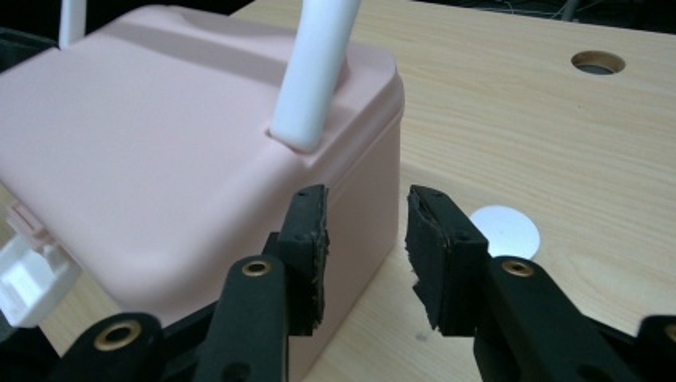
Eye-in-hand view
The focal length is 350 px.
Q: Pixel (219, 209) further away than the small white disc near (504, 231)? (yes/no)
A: No.
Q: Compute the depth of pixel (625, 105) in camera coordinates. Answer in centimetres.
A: ~33.0 cm.
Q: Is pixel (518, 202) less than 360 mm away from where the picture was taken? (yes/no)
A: Yes.
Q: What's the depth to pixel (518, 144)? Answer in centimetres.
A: ~31.7 cm.
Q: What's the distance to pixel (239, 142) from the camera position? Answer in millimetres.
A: ~141 mm.
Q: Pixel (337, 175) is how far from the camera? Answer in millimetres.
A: ~155 mm.
